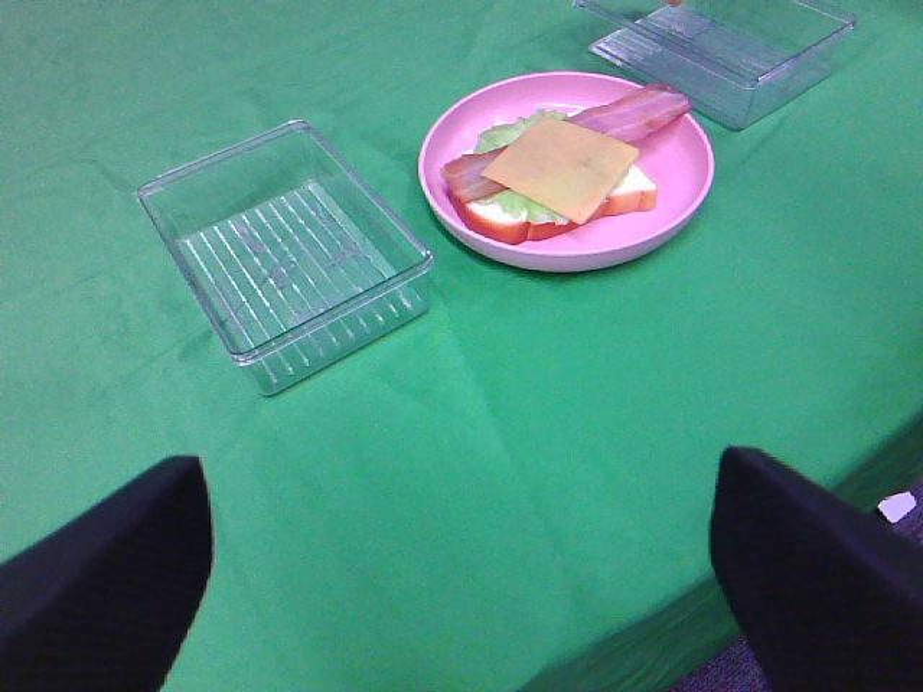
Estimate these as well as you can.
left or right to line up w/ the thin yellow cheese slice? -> right
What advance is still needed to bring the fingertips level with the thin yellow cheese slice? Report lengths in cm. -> 41.5
